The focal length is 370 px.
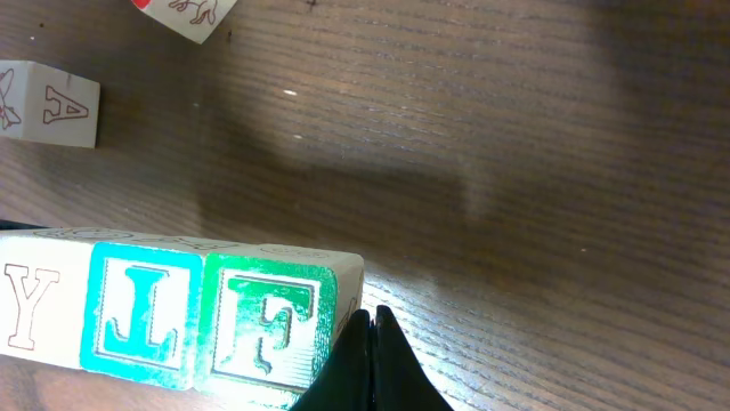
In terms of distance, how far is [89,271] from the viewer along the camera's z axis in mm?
83

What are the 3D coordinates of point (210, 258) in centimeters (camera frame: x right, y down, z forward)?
(-3.2, 1.1, 7.8)

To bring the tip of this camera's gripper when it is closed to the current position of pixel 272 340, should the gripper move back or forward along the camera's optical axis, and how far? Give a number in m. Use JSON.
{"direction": "back", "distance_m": 0.021}

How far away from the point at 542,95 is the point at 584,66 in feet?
0.049

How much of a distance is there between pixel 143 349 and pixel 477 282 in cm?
9.8

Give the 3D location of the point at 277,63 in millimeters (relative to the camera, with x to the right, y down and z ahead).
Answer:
(-33, -55, 145)

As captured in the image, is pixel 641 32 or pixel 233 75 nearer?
pixel 641 32

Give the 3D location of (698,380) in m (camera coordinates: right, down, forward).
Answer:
(0.099, 0.052, 0.108)

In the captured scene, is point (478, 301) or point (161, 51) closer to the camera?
point (478, 301)

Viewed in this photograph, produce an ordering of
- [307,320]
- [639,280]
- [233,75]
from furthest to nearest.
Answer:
1. [233,75]
2. [639,280]
3. [307,320]

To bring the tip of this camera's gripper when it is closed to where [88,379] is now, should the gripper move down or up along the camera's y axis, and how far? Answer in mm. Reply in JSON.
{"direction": "down", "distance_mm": 47}

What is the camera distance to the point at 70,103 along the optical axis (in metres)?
0.156

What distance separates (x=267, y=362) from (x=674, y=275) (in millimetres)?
118

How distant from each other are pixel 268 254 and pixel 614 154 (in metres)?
0.107

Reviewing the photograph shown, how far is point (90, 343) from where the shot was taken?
0.270ft

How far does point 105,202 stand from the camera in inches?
6.65

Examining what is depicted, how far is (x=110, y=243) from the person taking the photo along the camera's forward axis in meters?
0.083

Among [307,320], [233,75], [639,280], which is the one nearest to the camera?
[307,320]

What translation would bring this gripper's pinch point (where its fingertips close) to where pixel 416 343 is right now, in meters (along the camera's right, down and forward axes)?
(0.020, 0.014, 0.035)

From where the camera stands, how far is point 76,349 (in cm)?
8.3

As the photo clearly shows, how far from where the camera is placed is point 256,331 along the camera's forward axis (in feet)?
0.246

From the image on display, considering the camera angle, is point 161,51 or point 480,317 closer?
point 480,317

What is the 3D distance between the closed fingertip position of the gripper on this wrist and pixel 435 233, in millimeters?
49

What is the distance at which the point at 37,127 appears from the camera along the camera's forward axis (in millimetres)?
145

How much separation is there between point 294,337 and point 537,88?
10.6 centimetres

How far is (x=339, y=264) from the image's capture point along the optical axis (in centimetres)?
8.3
